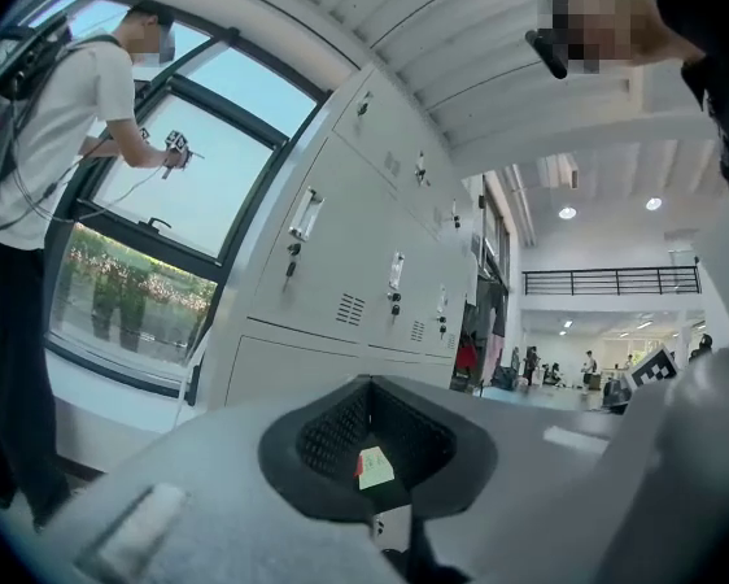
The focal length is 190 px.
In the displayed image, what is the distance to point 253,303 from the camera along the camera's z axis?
29.9 centimetres

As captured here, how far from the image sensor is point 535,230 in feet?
17.482

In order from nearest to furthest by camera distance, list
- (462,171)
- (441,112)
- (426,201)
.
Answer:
(426,201) → (441,112) → (462,171)

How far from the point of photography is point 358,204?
1.428ft

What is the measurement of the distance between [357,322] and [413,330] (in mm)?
232

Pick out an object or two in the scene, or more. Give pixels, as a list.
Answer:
- sticker [372, 466]

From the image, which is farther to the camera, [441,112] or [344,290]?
[441,112]

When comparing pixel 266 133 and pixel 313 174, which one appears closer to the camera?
pixel 313 174

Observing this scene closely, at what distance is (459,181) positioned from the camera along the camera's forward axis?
868mm

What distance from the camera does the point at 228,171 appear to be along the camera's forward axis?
79.8 centimetres

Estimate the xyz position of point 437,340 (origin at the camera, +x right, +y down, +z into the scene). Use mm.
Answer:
(279, 188, 716)

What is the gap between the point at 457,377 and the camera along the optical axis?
1.293m

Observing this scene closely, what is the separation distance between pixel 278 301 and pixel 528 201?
7024 mm

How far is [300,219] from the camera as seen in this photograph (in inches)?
13.57

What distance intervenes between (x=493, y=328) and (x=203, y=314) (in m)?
2.074

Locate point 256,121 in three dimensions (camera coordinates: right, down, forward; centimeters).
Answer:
(-62.9, -96.5, 80.5)

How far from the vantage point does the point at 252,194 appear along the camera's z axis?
2.877ft

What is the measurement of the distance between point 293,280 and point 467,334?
1.487 meters
